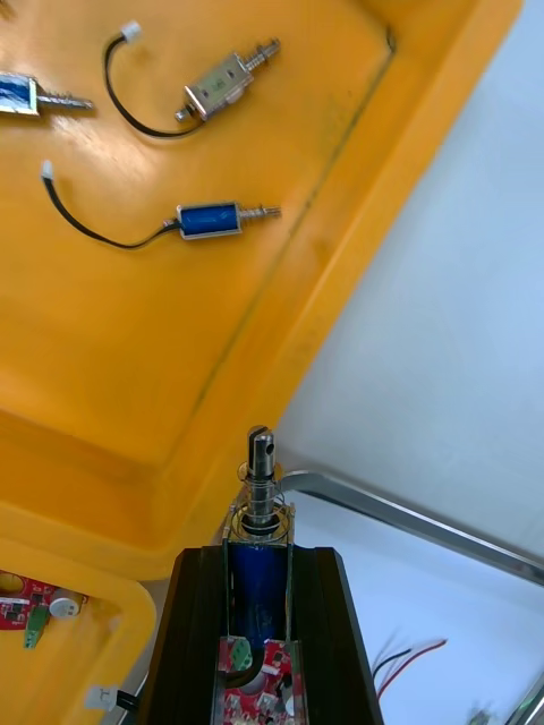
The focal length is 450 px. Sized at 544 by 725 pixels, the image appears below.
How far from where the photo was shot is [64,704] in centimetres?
21.9

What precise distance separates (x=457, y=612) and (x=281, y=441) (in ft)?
0.673

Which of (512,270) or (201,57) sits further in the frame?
(512,270)

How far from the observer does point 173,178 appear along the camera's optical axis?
22.1cm

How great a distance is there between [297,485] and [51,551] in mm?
125

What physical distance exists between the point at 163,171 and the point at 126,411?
12.8 cm

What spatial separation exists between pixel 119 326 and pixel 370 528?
0.678ft

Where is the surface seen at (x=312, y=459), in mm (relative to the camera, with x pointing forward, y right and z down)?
(277, 32, 67)

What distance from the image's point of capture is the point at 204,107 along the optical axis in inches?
7.97

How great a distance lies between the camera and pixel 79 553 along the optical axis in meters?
0.191

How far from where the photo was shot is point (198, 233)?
0.707 ft

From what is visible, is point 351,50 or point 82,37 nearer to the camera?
point 82,37

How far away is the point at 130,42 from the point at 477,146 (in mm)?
190

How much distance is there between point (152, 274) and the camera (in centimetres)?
23.1

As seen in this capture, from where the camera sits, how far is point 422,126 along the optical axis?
174 millimetres

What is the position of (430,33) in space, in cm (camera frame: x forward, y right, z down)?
(19.5, 7.5, -14.1)

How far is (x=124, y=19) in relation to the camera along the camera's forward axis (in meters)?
0.200

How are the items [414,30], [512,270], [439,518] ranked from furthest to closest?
[439,518] → [512,270] → [414,30]

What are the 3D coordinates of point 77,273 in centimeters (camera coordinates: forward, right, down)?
(22.4, -9.2, -3.9)

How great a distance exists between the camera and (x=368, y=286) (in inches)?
10.13

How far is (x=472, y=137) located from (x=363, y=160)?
8.6 centimetres

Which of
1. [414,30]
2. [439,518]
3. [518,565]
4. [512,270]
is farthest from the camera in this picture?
[518,565]

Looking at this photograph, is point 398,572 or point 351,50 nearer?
point 351,50
